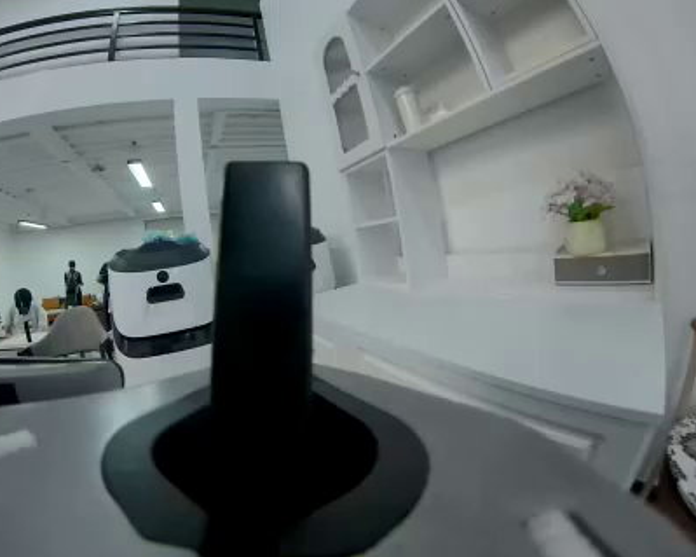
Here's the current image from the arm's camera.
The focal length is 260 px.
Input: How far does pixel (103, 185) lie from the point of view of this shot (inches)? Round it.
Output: 113 in
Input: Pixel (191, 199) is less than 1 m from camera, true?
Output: nope
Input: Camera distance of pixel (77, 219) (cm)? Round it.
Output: 339 cm
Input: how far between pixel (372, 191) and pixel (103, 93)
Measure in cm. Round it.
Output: 223 cm
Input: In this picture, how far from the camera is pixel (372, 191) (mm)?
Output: 1168 mm
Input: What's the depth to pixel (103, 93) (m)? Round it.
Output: 1.15 m
